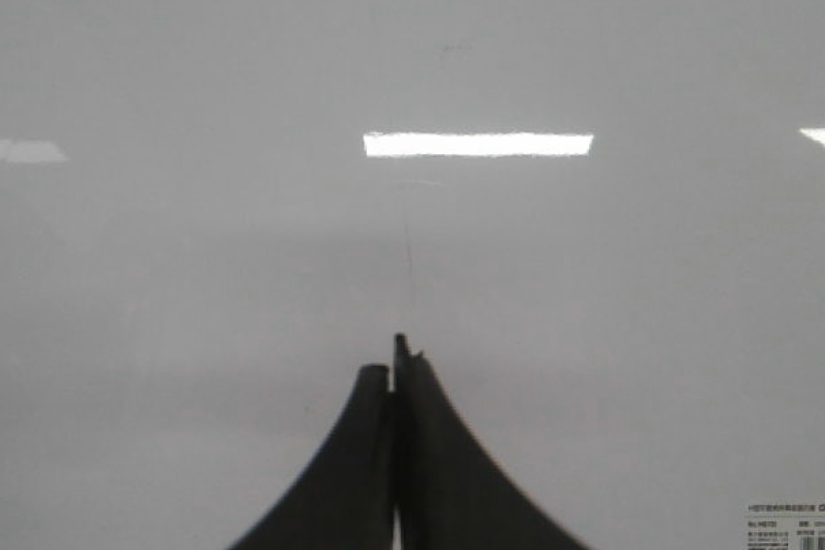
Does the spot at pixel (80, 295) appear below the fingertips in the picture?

no

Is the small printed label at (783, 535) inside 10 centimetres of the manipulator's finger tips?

no

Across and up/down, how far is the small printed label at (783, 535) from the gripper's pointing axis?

right 18.0 centimetres and down 17.1 centimetres

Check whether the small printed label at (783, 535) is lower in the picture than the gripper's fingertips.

yes

